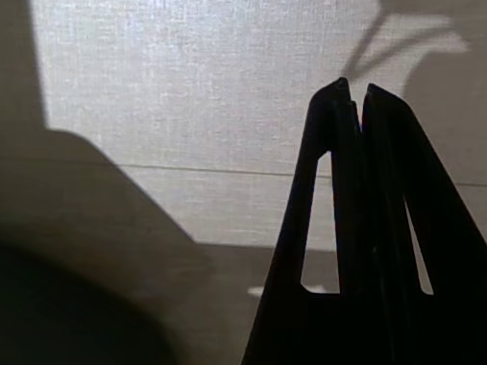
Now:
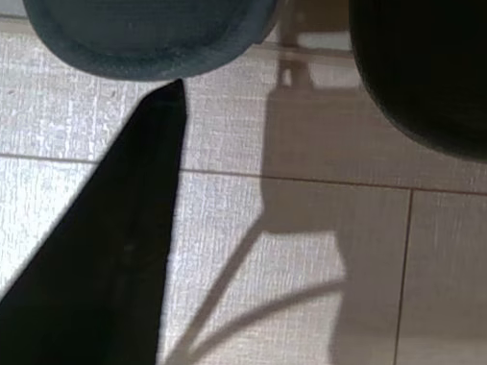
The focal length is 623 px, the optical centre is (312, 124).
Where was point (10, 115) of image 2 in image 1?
out of view
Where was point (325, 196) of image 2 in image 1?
out of view
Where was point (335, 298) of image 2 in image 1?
out of view
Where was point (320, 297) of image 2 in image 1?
out of view
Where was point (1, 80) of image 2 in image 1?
out of view
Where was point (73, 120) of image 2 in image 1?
out of view
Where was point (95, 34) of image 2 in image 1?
out of view
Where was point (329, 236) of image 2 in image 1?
out of view
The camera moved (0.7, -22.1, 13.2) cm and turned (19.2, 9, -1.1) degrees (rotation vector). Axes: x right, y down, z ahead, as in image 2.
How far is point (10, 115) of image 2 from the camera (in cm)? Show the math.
Same point in image 1: out of view, so can't triangulate
Depth by eye ≈ 25.9 cm
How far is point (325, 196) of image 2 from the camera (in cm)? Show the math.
Same point in image 1: out of view, so can't triangulate
Depth by eye ≈ 27.5 cm
